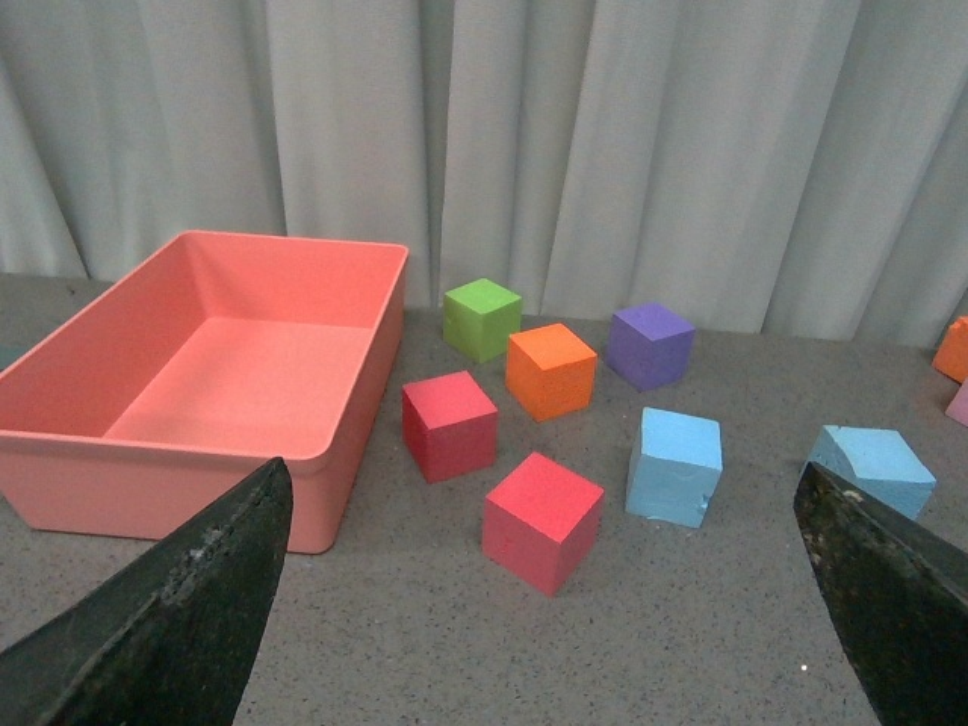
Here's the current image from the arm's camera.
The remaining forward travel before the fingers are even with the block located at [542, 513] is 8 inches.
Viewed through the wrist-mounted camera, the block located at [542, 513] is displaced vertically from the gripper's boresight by 8 inches down.
